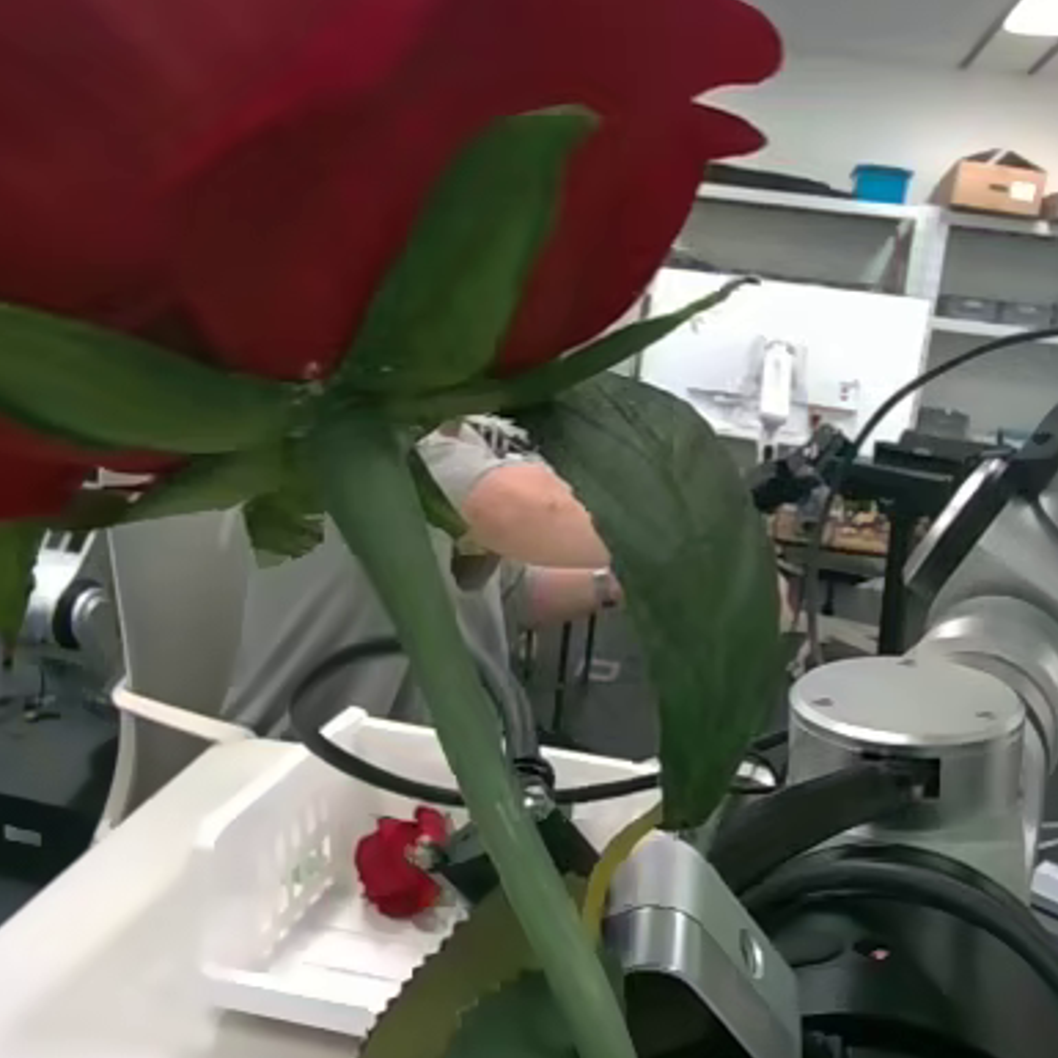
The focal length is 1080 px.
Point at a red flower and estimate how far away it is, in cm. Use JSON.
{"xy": [386, 864], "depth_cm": 77.8}
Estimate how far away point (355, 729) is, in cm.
87.9
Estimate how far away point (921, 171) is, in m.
5.449
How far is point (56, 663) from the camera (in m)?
2.191
